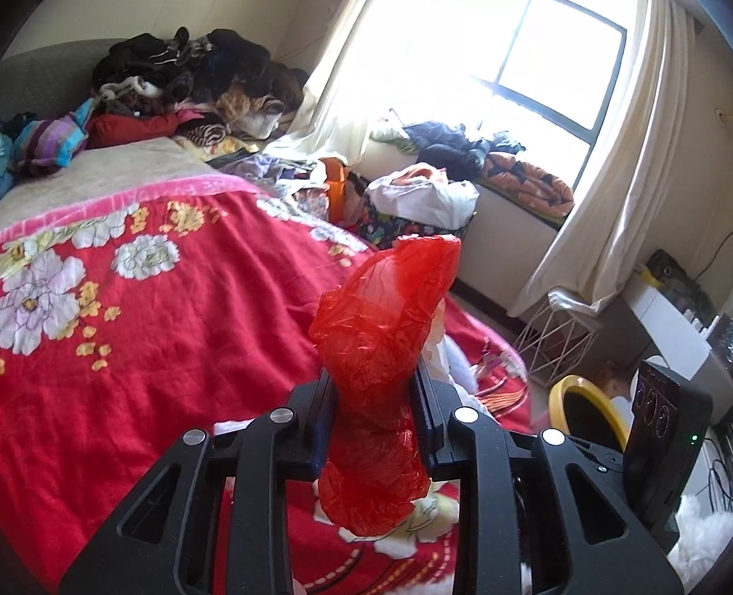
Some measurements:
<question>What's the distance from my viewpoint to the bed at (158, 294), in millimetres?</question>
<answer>Maybe 278 mm.</answer>
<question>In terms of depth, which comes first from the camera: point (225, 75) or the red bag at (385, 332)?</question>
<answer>The nearer one is the red bag at (385, 332).</answer>
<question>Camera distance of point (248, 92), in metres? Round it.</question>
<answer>Estimated at 1.19 m.</answer>
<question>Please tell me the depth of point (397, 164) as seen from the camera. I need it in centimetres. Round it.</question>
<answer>It's 162 cm away.</answer>
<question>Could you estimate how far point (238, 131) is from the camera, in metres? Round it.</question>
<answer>Estimated at 1.33 m.</answer>
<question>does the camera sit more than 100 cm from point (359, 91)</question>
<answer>yep</answer>
